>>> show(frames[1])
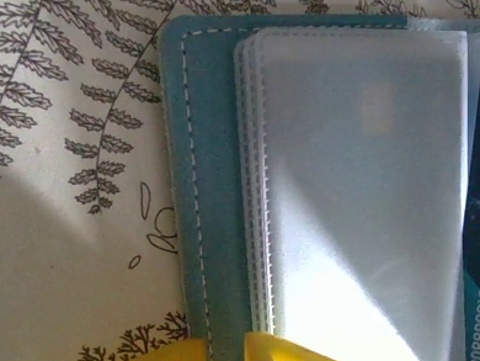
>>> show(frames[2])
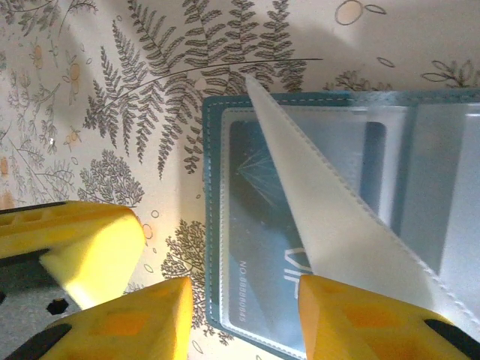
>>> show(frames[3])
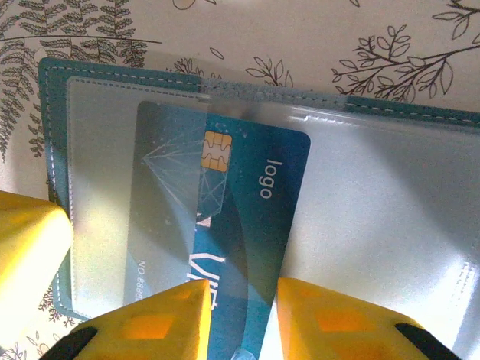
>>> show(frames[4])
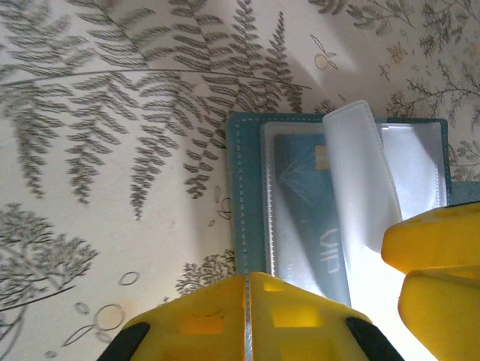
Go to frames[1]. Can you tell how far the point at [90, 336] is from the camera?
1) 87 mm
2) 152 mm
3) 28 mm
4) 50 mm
1
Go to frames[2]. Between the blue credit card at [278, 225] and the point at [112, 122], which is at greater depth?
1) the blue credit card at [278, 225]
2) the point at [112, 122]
2
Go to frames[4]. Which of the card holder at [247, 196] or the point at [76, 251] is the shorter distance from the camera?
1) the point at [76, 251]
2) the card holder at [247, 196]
1
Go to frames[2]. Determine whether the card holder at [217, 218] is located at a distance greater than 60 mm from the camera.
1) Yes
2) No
1
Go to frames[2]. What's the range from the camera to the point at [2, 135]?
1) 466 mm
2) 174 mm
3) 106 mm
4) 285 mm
4
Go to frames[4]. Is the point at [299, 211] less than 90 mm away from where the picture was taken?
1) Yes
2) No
2
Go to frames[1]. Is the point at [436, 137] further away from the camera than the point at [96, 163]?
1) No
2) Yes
2
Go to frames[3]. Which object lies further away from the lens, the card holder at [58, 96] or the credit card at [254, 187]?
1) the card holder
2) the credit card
1
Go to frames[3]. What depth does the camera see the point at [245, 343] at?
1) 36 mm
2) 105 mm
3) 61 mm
2
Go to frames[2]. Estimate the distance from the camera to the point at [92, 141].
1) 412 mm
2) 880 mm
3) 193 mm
3
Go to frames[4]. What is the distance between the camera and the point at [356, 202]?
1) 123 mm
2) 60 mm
1
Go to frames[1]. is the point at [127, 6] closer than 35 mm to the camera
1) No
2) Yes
1
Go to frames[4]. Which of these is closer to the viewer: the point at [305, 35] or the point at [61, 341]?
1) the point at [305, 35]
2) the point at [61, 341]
2
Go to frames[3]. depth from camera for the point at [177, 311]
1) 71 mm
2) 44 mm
1
